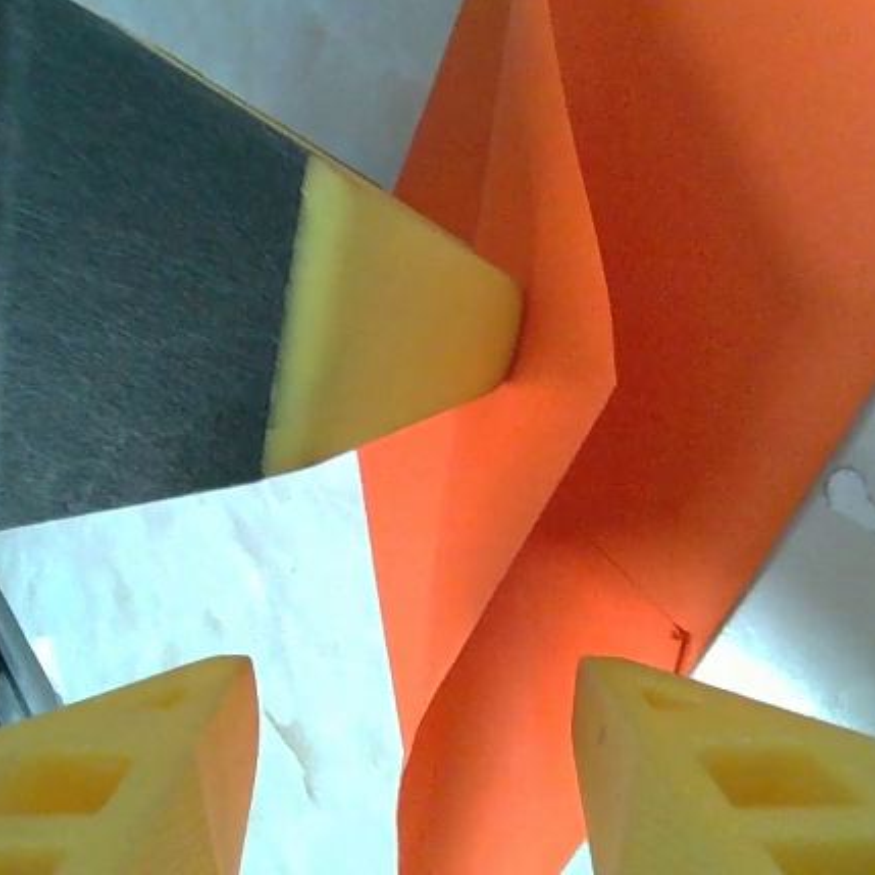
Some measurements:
L/R offset from the jaws to the orange paper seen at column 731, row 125: right 4.4 cm
remaining TCP advance to the orange paper: 4.8 cm
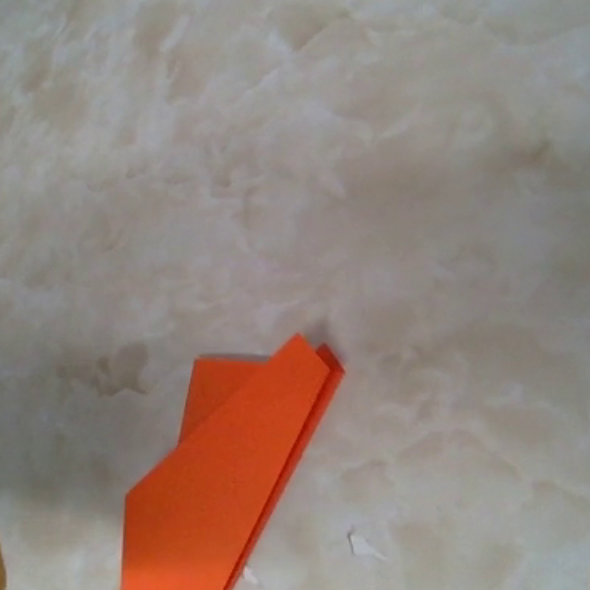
L/R offset from the jaws to the orange paper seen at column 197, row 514: left 4.0 cm
remaining TCP advance to the orange paper: 12.5 cm
